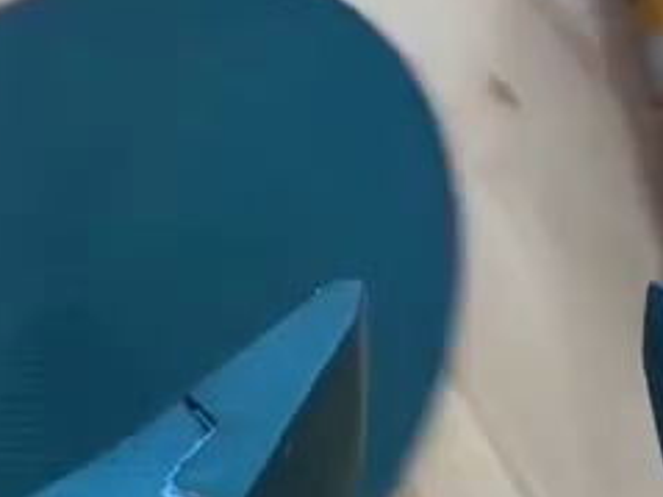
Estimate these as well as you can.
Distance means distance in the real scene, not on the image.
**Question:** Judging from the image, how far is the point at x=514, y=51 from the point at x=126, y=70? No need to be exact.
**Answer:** 201mm.

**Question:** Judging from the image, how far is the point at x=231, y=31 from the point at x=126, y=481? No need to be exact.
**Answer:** 415mm.

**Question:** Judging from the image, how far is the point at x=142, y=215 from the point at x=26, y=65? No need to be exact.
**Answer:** 135mm.

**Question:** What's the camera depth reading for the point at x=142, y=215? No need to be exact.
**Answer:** 425mm.

